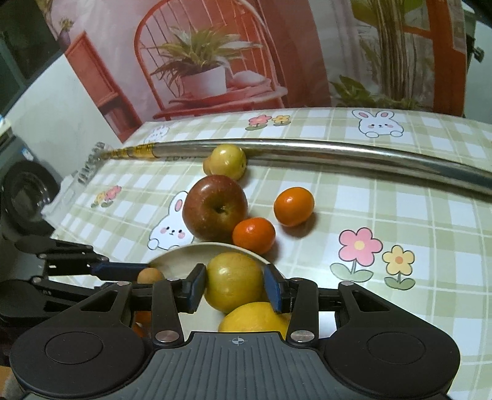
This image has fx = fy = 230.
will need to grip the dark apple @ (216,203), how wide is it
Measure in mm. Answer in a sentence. In reality, the dark apple @ (216,203) is 56 mm wide.
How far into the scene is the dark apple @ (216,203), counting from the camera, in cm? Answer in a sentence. The z-distance from the camera to the dark apple @ (216,203) is 21.1 cm.
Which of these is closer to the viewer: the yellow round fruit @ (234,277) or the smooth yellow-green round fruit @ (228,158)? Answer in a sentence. From the camera's viewpoint, the closer of the yellow round fruit @ (234,277) and the smooth yellow-green round fruit @ (228,158) is the yellow round fruit.
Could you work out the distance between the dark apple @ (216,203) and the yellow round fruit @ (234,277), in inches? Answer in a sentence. The segment joining the dark apple @ (216,203) and the yellow round fruit @ (234,277) has a length of 3.5 in.
